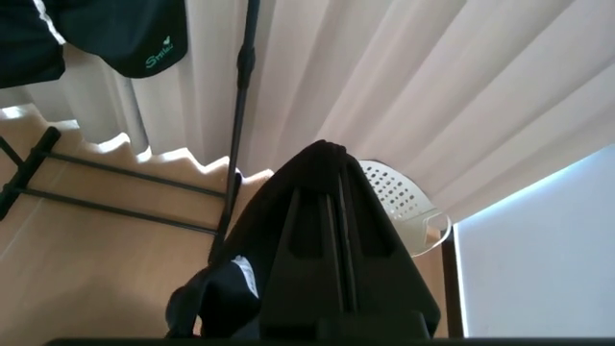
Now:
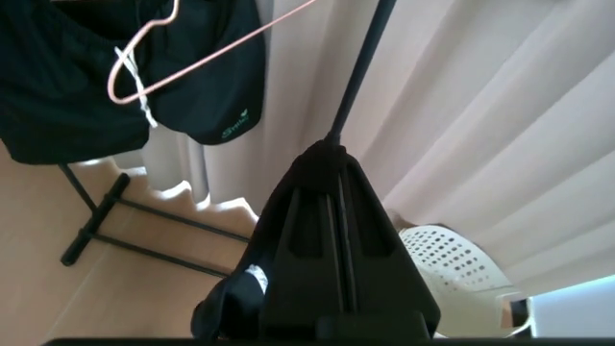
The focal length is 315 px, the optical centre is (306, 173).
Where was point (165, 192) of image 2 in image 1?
[102, 145]
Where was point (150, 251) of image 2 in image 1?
[89, 203]
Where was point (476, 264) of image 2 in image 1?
[407, 195]
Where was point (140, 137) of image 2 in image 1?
[54, 65]
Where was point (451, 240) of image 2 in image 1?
[385, 175]
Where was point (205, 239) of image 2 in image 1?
[148, 189]
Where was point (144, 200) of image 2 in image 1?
[79, 153]
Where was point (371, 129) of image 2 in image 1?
[299, 61]
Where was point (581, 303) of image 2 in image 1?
[493, 220]
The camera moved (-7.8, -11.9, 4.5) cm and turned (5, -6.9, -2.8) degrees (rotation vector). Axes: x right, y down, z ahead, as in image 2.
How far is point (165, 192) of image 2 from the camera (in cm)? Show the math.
Match in image 1: (102, 145)
Lens distortion: small
With the camera's turn undone = (102, 145) rotated by (-5, 6.9, 2.8) degrees = (154, 165)
Disparity in y = 165 - 192 = -27 px
Pixels from centre = 165 - 173 = -8 px
Depth = (focal length * move down - pixels from centre * move ahead) / disparity = (315 * (-11.9) - (-8) * 4.5) / (-27) = (-3748.5 - (-36)) / (-27) = -3712.5 / (-27) = 137.5 cm
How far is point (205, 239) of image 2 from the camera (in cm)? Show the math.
Match in image 1: (148, 189)
Lens distortion: small
With the camera's turn undone = (148, 189) rotated by (-5, 6.9, 2.8) degrees = (191, 209)
Disparity in y = 209 - 239 = -30 px
Pixels from centre = 209 - 173 = 36 px
Depth = (focal length * move down - pixels from centre * move ahead) / disparity = (315 * (-11.9) - 36 * 4.5) / (-30) = (-3748.5 - 162) / (-30) = -3910.5 / (-30) = 130.3 cm
